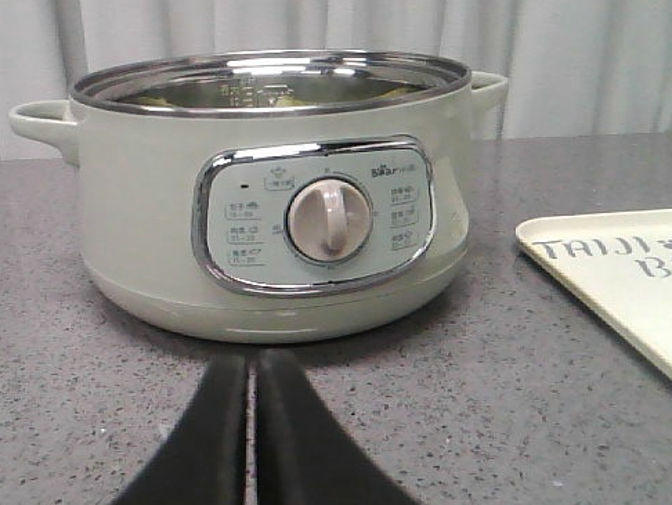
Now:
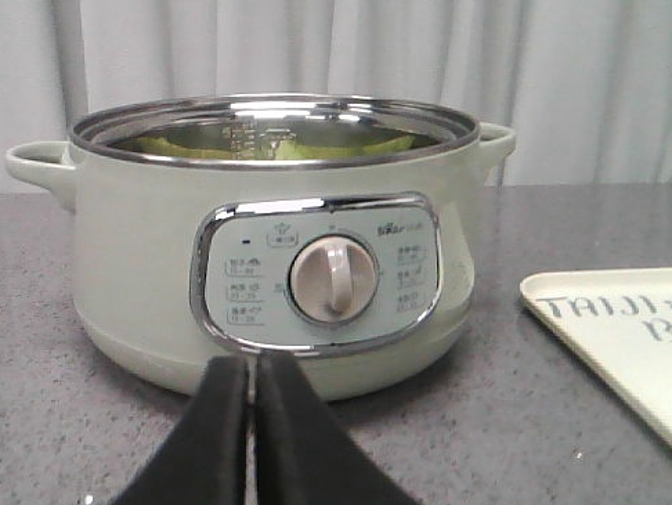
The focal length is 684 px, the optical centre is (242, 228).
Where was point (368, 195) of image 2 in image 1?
[361, 139]
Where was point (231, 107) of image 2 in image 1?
[228, 64]
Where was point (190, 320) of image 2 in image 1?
[193, 264]
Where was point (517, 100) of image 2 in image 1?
[515, 53]
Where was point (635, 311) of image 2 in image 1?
[628, 251]
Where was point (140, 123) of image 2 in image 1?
[139, 82]
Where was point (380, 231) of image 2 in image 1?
[374, 173]
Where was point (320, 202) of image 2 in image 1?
[315, 146]
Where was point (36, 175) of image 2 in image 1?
[39, 131]
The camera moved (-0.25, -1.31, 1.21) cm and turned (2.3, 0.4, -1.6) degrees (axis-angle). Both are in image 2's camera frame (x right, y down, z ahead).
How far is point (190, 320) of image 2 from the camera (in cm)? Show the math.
In image 1: (193, 264)
Lens distortion: small
Corrected for the turn = (193, 264) rotated by (-2.3, -0.4, 1.6) degrees = (187, 290)
Shift in y = 290 - 320 = -30 px
Pixels from centre = 290 - 228 = 62 px
Depth = (focal length * move down - pixels from centre * move ahead) / shift = (684 * (-1.31) - 62 * 1.21) / (-30) = (-896.04 - 75.02) / (-30) = -971.06 / (-30) = 32.4 cm
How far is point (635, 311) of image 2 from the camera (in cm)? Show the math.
In image 1: (628, 251)
Lens distortion: small
Corrected for the turn = (628, 251) rotated by (-2.3, -0.4, 1.6) degrees = (621, 289)
Shift in y = 289 - 311 = -22 px
Pixels from centre = 289 - 228 = 61 px
Depth = (focal length * move down - pixels from centre * move ahead) / shift = (684 * (-1.31) - 61 * 1.21) / (-22) = (-896.04 - 73.81) / (-22) = -969.85 / (-22) = 44.1 cm
